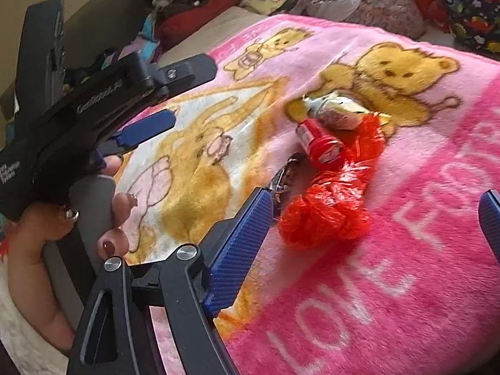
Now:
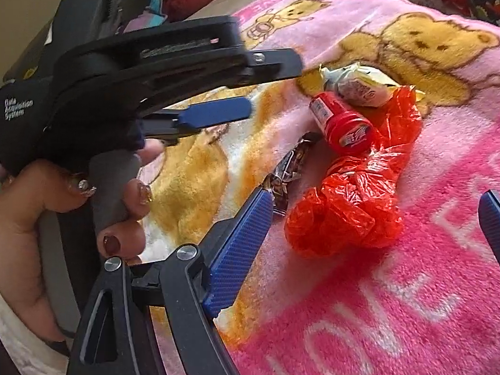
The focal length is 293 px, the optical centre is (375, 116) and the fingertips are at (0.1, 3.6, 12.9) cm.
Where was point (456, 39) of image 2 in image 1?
[420, 66]
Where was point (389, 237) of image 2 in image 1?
[358, 231]
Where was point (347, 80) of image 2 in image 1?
[325, 109]
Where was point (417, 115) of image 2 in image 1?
[380, 136]
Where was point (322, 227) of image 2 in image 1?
[306, 224]
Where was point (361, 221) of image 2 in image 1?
[334, 217]
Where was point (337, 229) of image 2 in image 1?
[318, 225]
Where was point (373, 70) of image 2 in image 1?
[346, 100]
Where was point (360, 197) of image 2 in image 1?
[333, 200]
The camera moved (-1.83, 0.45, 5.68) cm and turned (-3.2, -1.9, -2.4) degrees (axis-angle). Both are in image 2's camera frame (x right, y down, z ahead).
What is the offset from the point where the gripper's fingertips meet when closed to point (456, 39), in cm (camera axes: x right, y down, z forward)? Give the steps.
Match in image 1: (420, 66)
Lens distortion: too large to triangulate
Depth ≈ 32.8 cm
Right of the camera ≈ 9.6 cm
Down from the camera ≈ -9.1 cm
Offset = (right, down, depth) − fingertips = (9.6, -9.1, 32.8) − (0.1, 3.6, 12.9) = (9.5, -12.7, 19.9) cm
Between the fingers? no
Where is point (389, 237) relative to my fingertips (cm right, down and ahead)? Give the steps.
Match in image 1: (358, 231)
Lens distortion: too large to triangulate
Depth ≈ 16.2 cm
Right of the camera ≈ 0.8 cm
Down from the camera ≈ 7.2 cm
Offset = (right, down, depth) − fingertips = (0.8, 7.2, 16.2) − (0.1, 3.6, 12.9) = (0.7, 3.6, 3.3) cm
Between the fingers? no
